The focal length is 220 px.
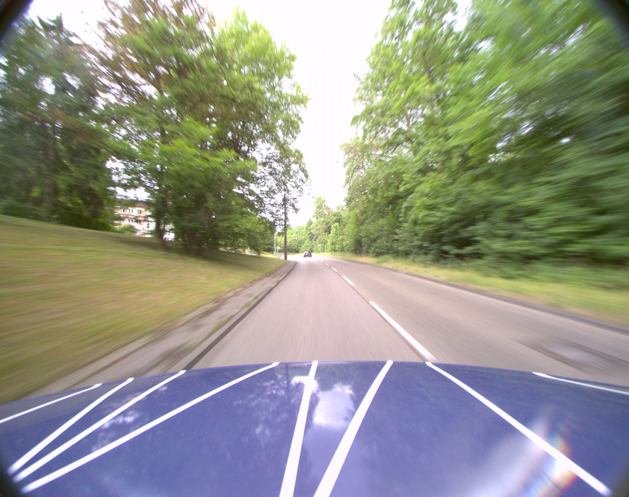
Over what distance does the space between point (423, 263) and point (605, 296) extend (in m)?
7.72

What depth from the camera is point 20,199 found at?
1799 centimetres

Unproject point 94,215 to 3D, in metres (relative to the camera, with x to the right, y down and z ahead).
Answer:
(-20.74, -3.30, 20.69)

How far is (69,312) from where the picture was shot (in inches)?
164

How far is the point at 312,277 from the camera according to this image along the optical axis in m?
12.9

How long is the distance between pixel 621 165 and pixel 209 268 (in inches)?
557

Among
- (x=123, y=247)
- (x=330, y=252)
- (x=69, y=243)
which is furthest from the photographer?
(x=330, y=252)

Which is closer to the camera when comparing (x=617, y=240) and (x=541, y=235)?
(x=617, y=240)

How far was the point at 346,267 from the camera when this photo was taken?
19.2 m

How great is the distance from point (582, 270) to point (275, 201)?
22.5m

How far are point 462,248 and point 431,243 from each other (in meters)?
1.90

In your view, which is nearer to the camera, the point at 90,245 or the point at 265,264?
the point at 90,245

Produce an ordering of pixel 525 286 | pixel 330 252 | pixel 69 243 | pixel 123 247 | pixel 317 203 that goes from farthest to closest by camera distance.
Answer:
pixel 317 203, pixel 330 252, pixel 123 247, pixel 69 243, pixel 525 286

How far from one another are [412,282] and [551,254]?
14.9ft

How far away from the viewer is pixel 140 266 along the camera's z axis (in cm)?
832

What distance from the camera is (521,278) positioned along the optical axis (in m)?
6.73

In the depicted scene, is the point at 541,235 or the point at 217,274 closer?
the point at 541,235

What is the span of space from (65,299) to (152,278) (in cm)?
287

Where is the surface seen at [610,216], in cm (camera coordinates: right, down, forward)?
(685, -81, 513)

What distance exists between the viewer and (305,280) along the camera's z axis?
1217 centimetres

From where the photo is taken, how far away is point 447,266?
431 inches

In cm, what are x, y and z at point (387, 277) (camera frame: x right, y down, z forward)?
(393, 141, 1205)

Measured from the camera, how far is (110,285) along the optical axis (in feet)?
19.4
